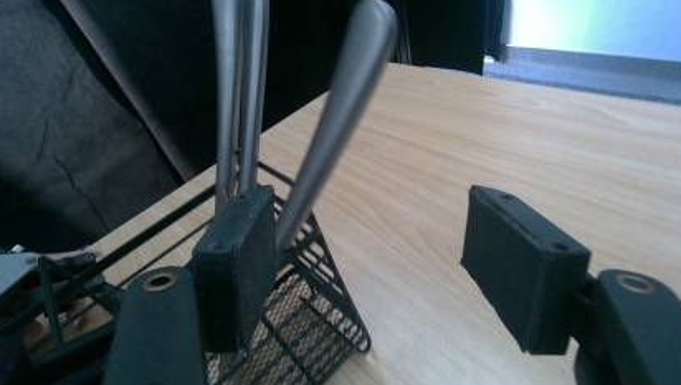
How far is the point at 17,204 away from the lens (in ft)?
3.103

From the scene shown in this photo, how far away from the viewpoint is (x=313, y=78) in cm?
141.3

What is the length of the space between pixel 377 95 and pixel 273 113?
35.83 inches

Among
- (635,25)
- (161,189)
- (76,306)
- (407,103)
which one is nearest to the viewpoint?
(76,306)

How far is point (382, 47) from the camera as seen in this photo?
0.106 meters

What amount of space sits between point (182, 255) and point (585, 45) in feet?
5.928

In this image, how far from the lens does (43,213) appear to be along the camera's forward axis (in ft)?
3.266

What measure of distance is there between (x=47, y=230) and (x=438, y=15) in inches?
57.42

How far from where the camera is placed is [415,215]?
0.326 meters

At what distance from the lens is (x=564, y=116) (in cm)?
37.7

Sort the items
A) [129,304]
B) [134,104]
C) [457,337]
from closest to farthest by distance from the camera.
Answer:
[129,304] < [457,337] < [134,104]

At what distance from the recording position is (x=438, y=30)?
53.70 inches

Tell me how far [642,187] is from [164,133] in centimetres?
118.8

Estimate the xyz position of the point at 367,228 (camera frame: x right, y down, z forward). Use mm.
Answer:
(25, 33, 328)

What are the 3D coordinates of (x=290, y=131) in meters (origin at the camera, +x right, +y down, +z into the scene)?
(-0.071, -0.086, 0.507)

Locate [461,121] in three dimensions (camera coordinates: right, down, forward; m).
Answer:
(0.141, -0.083, 0.418)

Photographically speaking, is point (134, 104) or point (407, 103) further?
point (134, 104)

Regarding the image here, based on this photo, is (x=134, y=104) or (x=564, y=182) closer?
(x=564, y=182)

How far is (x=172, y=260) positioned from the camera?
0.372 meters

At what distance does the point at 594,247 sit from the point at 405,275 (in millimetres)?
137

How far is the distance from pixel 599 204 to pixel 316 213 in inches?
9.57

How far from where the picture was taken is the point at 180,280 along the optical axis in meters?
0.067

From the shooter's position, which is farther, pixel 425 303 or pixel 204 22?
pixel 204 22
